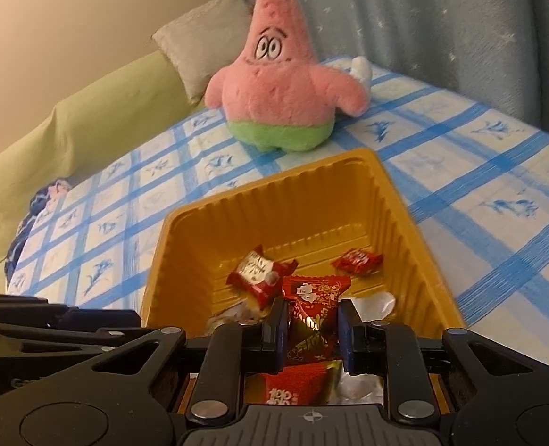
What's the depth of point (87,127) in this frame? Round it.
Approx. 1.4 metres.

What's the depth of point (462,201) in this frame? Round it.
Approx. 0.3 metres.

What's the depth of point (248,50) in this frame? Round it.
Approx. 0.4 metres.

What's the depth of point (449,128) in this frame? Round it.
Approx. 0.4 metres.

